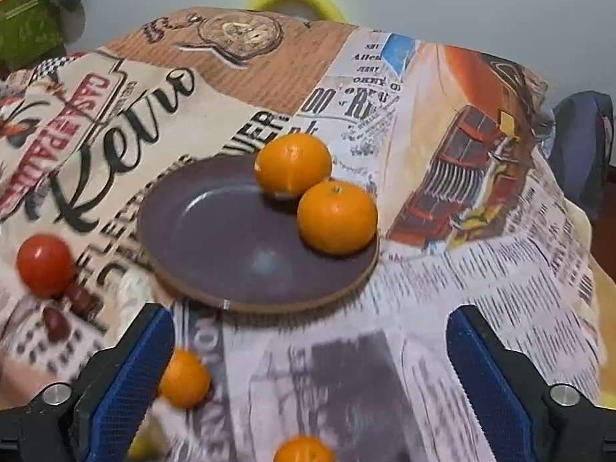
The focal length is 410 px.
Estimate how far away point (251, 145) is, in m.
0.440
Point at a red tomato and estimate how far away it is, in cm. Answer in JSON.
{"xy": [45, 269], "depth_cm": 25.5}
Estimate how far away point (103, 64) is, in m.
0.501
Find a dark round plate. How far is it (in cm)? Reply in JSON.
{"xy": [226, 244], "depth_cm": 31.9}
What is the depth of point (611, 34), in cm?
105.0
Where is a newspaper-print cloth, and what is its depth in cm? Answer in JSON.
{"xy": [428, 125], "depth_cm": 45.0}
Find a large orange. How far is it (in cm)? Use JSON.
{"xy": [336, 214], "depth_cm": 30.7}
